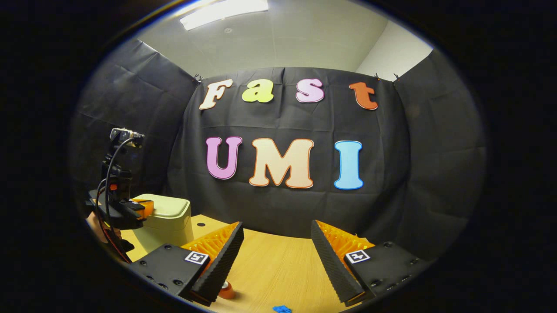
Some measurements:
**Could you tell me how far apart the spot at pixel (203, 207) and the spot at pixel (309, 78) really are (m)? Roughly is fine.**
1.28

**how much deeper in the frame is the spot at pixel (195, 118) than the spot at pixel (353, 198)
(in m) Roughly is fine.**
0.33

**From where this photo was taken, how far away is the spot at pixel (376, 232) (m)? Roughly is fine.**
0.62

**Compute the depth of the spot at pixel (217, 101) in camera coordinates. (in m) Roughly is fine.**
0.95

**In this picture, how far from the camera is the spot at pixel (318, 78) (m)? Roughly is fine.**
0.77

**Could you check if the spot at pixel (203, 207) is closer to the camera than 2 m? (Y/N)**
Y.

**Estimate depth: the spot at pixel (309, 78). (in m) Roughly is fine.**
0.79

